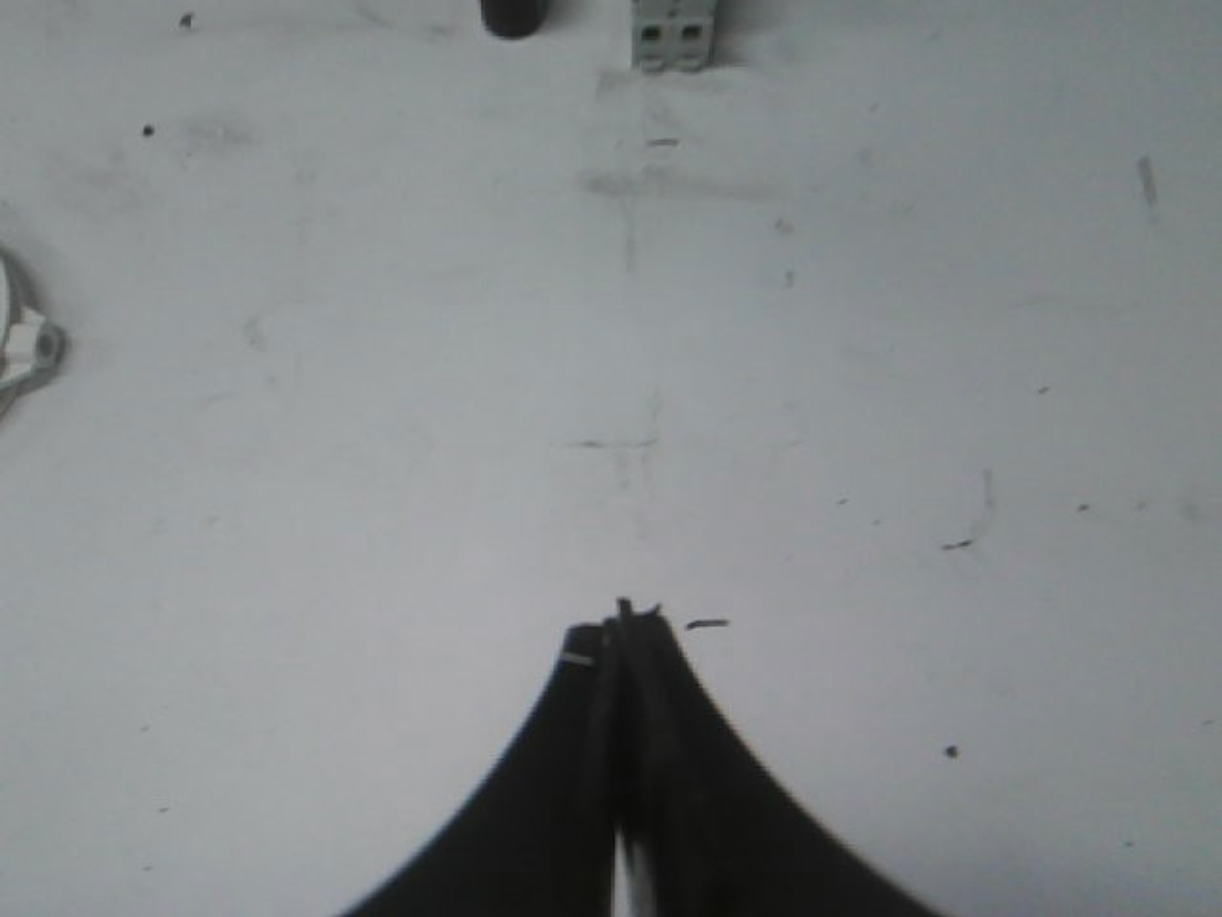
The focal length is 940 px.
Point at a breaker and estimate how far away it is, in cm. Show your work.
Position in the image: (659, 37)
Endpoints: (632, 36), (713, 36)
Size in pixels = 713 - 632 = 81 px
Real size ~ 3.5 cm
Distance from the camera = focal length * real size / size in pixels = 940 * 3.5 / 81 = 40.6 cm
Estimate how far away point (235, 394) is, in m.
0.378
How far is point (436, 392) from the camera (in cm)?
37.7
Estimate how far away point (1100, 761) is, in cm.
31.9
